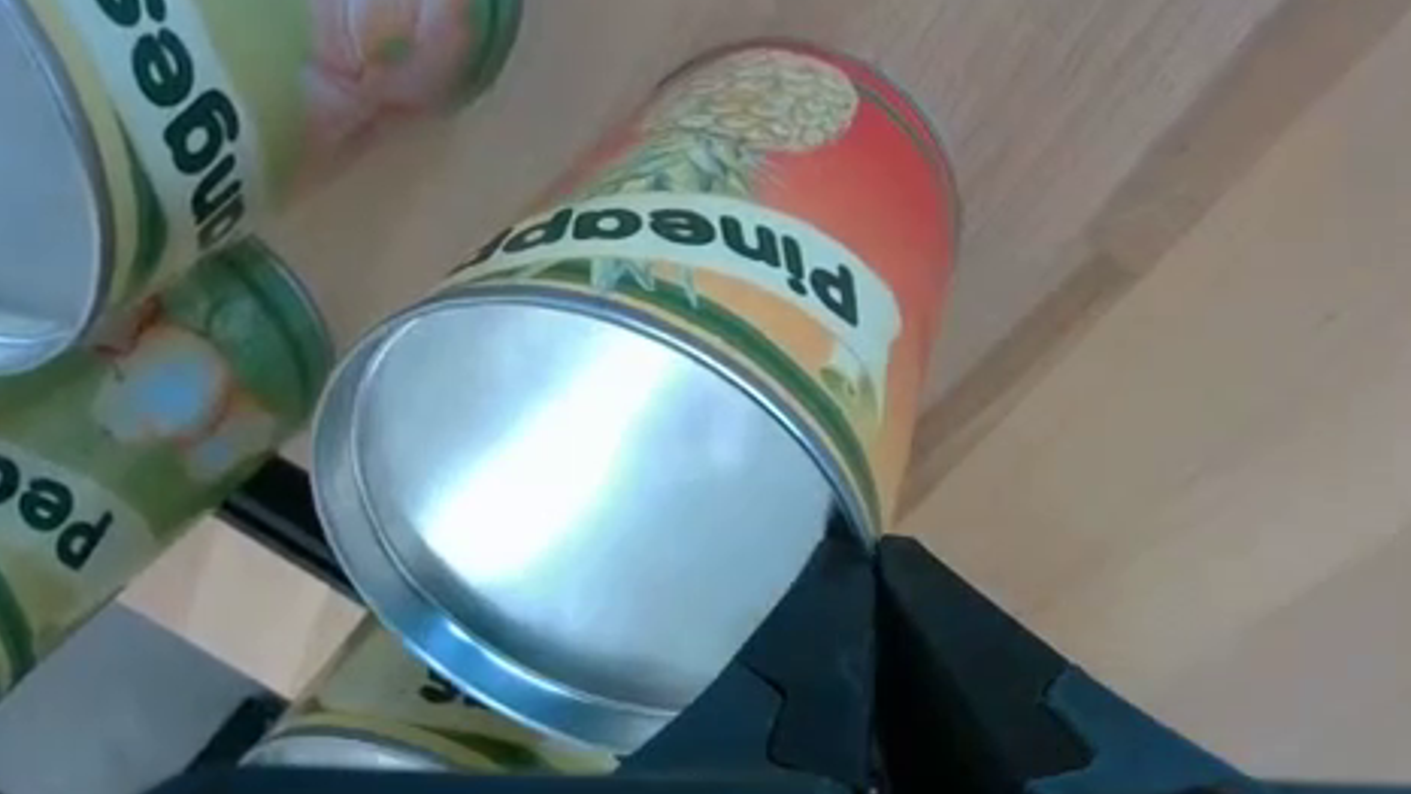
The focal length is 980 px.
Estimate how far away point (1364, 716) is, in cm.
28.6
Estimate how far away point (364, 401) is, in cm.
11.7
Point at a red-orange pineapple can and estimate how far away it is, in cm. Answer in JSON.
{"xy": [607, 425], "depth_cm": 11.8}
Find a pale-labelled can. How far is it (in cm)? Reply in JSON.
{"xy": [116, 34], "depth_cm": 10.2}
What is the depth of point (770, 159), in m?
0.135
